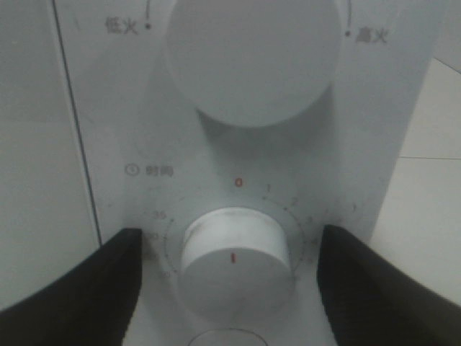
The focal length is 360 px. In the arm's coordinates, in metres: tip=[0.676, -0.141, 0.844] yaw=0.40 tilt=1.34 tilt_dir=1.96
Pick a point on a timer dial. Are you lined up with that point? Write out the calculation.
Timer dial: at (235, 262)
Where the gripper would land if lowered straight down: (231, 252)
Gap right in the image ≈ 0.000 m
Gap up in the image ≈ -0.012 m
Image right, in the arm's axes = (cos(yaw), sin(yaw)) = (cos(0.40), sin(0.40)) = (0.921, 0.389)
Image up, in the arm's axes = (-sin(yaw), cos(yaw)) = (-0.389, 0.921)
Move = gap right · image right + gap up · image up = 0.000 · (0.921, 0.389) + (-0.012) · (-0.389, 0.921) = (0.005, -0.011) m
Target = tip + move = (0.676, -0.141) + (0.005, -0.011) = (0.681, -0.152) m
Distance to move = √(0.005² + (-0.011)²) = 0.012 m
Lined up (within 0.02 m)? 0.012 < 0.02, so yes
